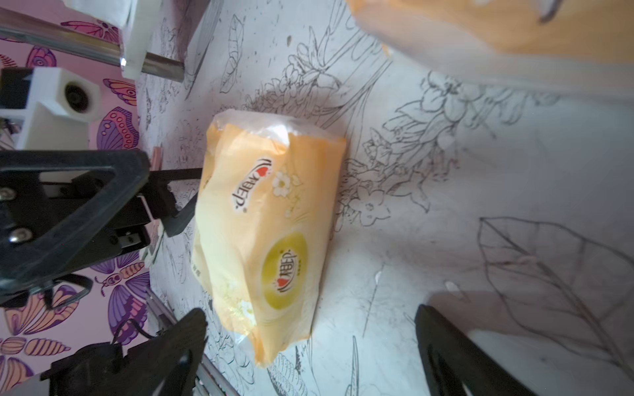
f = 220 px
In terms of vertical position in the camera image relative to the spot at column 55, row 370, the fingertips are further up.
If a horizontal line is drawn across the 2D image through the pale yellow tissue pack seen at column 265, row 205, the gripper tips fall below it.
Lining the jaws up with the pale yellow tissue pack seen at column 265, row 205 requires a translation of 2 centimetres left and 4 centimetres up.
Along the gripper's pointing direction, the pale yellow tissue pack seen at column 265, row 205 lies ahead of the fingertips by 2 centimetres.
